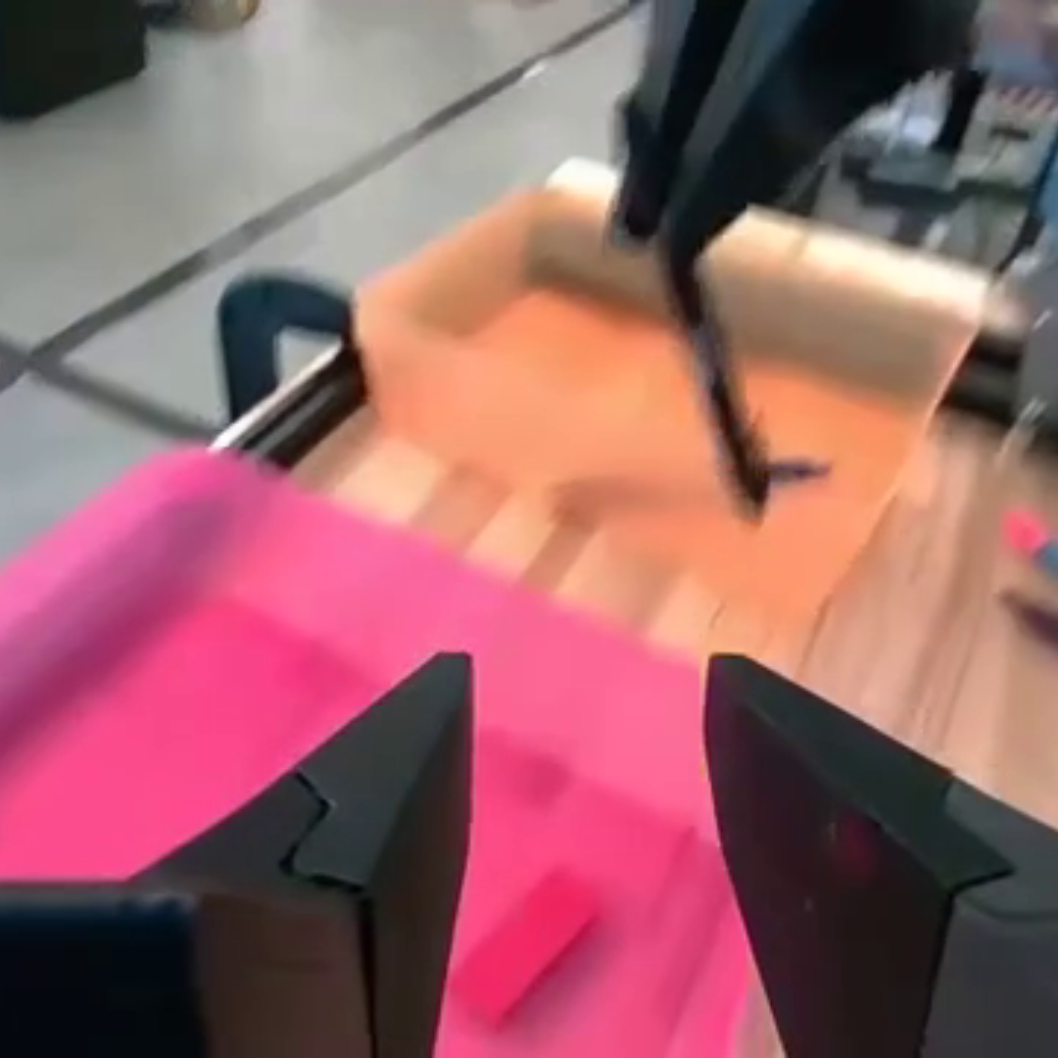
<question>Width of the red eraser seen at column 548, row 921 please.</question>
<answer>0.020 m, roughly.</answer>
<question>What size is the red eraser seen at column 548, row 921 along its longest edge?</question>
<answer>Around 0.050 m long.</answer>
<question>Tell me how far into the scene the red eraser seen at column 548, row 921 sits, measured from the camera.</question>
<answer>The camera is 0.288 m from the red eraser seen at column 548, row 921.</answer>
